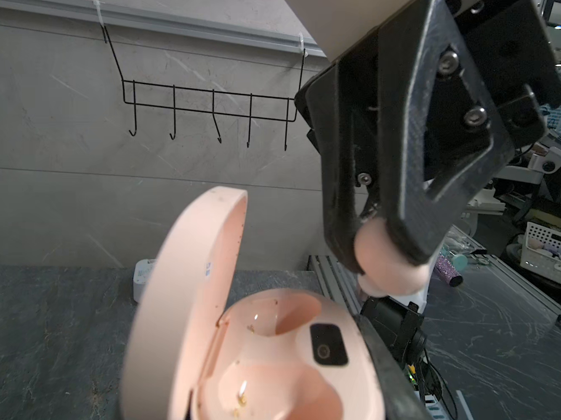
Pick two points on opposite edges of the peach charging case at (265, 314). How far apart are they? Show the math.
Actual span ≈ 5.4 cm
Endpoints: (136, 313), (350, 316)
Span in pixels = √((350 − 136)² + (316 − 313)²) = 214 px
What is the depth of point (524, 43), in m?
0.10
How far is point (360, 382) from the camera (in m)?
0.06
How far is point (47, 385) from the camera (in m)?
0.39
